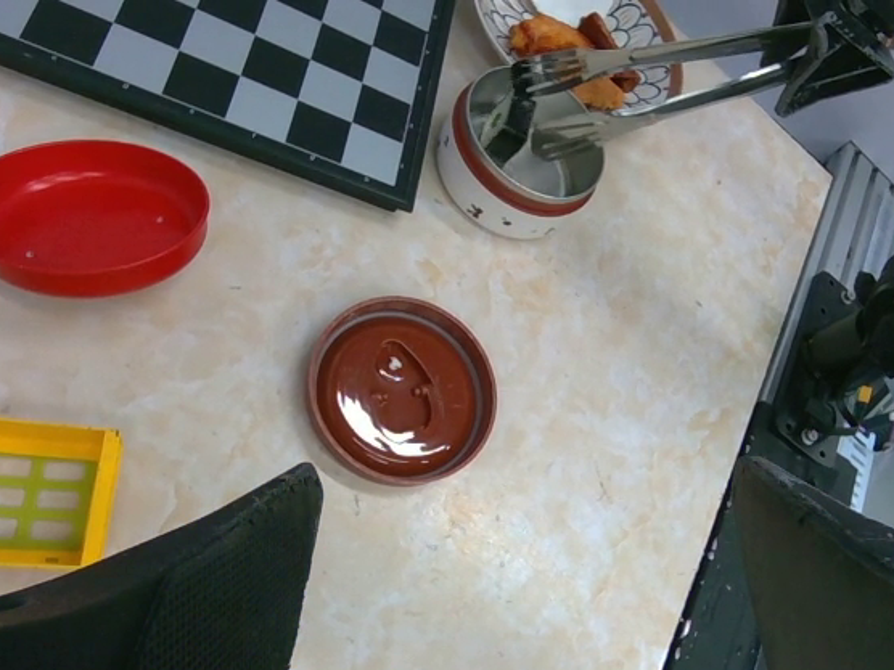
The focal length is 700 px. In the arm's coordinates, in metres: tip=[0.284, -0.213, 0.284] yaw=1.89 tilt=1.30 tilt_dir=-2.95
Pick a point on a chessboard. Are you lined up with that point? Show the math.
Chessboard: at (295, 81)
Going straight down, the gripper lands at: (318, 600)
Gap right in the picture ≈ -0.059 m
Gap up in the picture ≈ 0.315 m
Picture right, in the arm's axes = (cos(yaw), sin(yaw)) = (cos(1.89), sin(1.89)) = (-0.314, 0.949)
Picture up, in the arm's axes = (-sin(yaw), cos(yaw)) = (-0.949, -0.314)
Move = gap right * picture right + gap up * picture up = -0.059 * (-0.314, 0.949) + 0.315 * (-0.949, -0.314) = (-0.280, -0.155) m
Target = tip + move = (0.284, -0.213) + (-0.280, -0.155) = (0.004, -0.368) m
Length of the move = sqrt((-0.280)^2 + (-0.155)^2) = 0.320 m
Lined up (within 0.02 m)? 0.320 >= 0.02, so no
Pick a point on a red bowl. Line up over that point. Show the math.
Red bowl: at (81, 209)
Going straight down, the gripper lands at: (318, 600)
Gap right in the picture ≈ -0.153 m
Gap up in the picture ≈ 0.193 m
Picture right, in the arm's axes = (cos(yaw), sin(yaw)) = (cos(1.89), sin(1.89)) = (-0.314, 0.949)
Picture up, in the arm's axes = (-sin(yaw), cos(yaw)) = (-0.949, -0.314)
Move = gap right * picture right + gap up * picture up = -0.153 * (-0.314, 0.949) + 0.193 * (-0.949, -0.314) = (-0.135, -0.206) m
Target = tip + move = (0.284, -0.213) + (-0.135, -0.206) = (0.149, -0.419) m
Length of the move = sqrt((-0.135)^2 + (-0.206)^2) = 0.246 m
Lined up already (within 0.02 m)? 0.246 >= 0.02, so no
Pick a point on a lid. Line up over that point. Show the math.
Lid: at (397, 381)
Going straight down, the gripper lands at: (318, 600)
Gap right in the picture ≈ 0.030 m
Gap up in the picture ≈ 0.130 m
Picture right, in the arm's axes = (cos(yaw), sin(yaw)) = (cos(1.89), sin(1.89)) = (-0.314, 0.949)
Picture up, in the arm's axes = (-sin(yaw), cos(yaw)) = (-0.949, -0.314)
Move = gap right * picture right + gap up * picture up = 0.030 * (-0.314, 0.949) + 0.130 * (-0.949, -0.314) = (-0.133, -0.012) m
Target = tip + move = (0.284, -0.213) + (-0.133, -0.012) = (0.151, -0.225) m
Length of the move = sqrt((-0.133)^2 + (-0.012)^2) = 0.134 m
Lined up already (within 0.02 m)? 0.134 >= 0.02, so no
